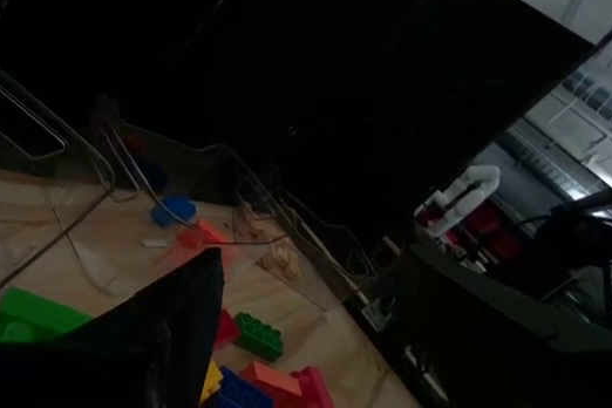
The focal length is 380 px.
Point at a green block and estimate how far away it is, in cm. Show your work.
Location: (259, 339)
Endpoints: (250, 351), (264, 323)
Span in pixels = sqrt((264 - 250)**2 + (351 - 323)**2) = 31 px
Physical span ~ 3.5 cm
Depth = focal length * physical span / span in pixels = 380 * 3.5 / 31 = 42.9 cm
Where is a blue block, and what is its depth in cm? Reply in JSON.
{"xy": [236, 391], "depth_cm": 34.0}
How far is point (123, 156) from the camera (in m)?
0.313
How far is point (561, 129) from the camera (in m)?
3.315
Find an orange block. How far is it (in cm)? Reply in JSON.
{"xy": [277, 383], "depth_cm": 37.3}
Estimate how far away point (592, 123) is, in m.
3.216
